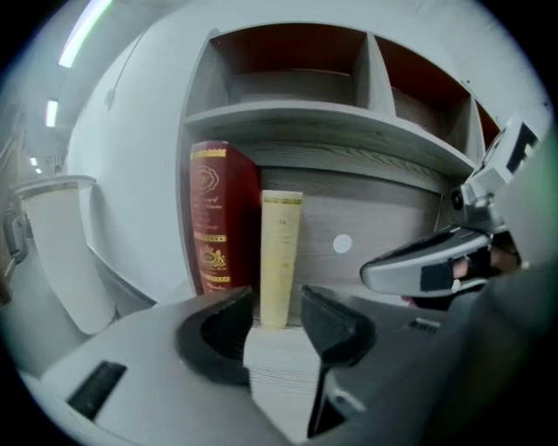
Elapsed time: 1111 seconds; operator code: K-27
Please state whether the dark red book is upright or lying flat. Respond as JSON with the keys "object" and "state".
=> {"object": "dark red book", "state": "upright"}
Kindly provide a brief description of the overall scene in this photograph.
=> The photograph shows a grey shelving unit against a pale wall, with a dark red book and a slimmer cream-coloured book standing in its lower section. Dark gripper fingers extend into the foreground near the cream-coloured book. A whitish, tapered container stands at the left, and part of a pale mechanical device is visible at the right.
With the spot at pixel (188,224) as zero, what's the depth of the spot at pixel (329,253), in centimeters? Number only.
=> 12.3
Which is the far one, the spot at pixel (212,145) or the spot at pixel (364,259)?
=> spot at pixel (364,259)
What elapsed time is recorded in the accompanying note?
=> The recorded elapsed time is 1111 seconds.
Depth to the red book located at (223,217), please. (Unit: centimeters) Number only.
=> 14.5
Length of the straight line joining the spot at pixel (188,224) and the red book located at (223,217), in centimeters? Number only.
=> 10.9
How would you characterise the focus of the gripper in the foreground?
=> Somewhat blurred.
